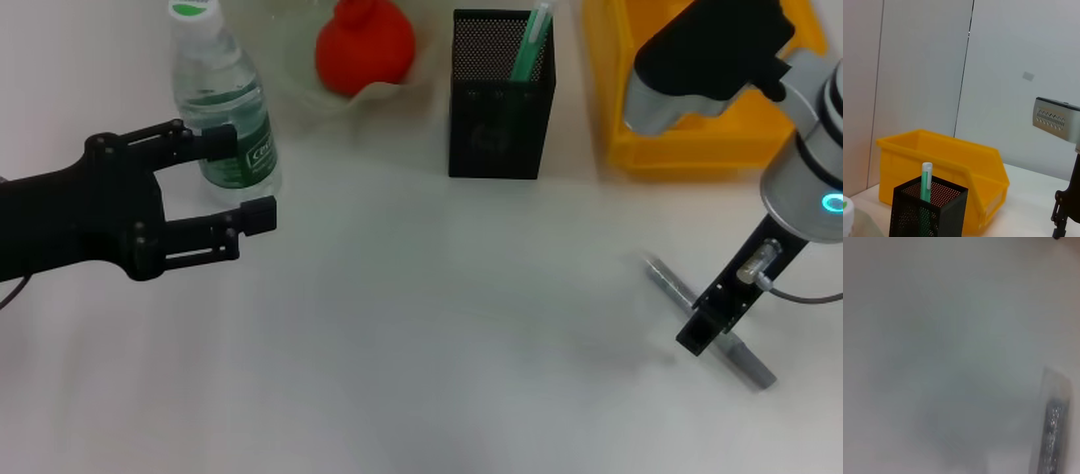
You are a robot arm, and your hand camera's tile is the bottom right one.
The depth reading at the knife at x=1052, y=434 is 8.1 inches.
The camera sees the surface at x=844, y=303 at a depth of 8.4 inches.
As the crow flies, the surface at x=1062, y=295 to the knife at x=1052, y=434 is 3.8 inches.
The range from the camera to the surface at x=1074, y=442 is 8.0 inches.
